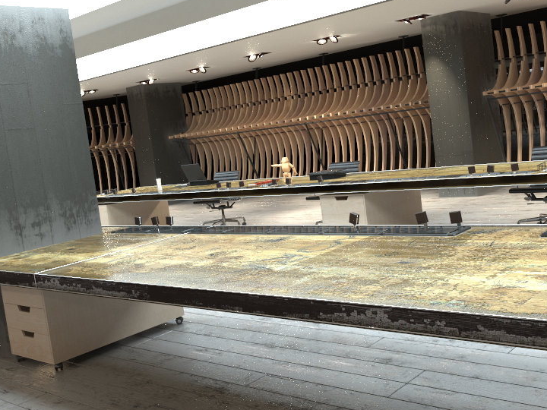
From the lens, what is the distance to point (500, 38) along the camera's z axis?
431 inches

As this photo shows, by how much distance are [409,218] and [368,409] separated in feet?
14.6

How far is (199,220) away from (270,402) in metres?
8.30

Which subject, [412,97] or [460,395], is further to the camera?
[412,97]

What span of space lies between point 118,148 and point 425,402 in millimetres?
13671

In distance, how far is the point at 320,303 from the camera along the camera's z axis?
2.48 meters

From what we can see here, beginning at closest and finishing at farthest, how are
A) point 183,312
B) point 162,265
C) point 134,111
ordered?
point 162,265 → point 183,312 → point 134,111

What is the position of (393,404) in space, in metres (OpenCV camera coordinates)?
(0.58, 0.96, 3.29)

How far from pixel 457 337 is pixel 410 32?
34.3ft

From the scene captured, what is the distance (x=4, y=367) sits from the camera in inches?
184

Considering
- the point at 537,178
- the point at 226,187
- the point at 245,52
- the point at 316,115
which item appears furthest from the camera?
the point at 316,115

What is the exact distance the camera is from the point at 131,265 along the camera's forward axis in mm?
3761

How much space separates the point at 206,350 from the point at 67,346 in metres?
0.92

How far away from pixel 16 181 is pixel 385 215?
3808mm

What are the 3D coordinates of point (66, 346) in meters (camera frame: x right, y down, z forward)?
(-1.37, 0.94, 4.45)

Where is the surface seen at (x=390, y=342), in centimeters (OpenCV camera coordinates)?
(72, 85, 418)

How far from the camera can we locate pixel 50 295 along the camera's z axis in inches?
172

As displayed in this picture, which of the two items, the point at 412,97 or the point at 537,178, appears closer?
the point at 537,178

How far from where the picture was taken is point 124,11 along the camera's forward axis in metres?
6.77

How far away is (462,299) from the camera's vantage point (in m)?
2.28

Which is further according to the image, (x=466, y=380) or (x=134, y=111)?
(x=134, y=111)

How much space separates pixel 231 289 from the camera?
2.86m

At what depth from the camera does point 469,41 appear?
399 inches
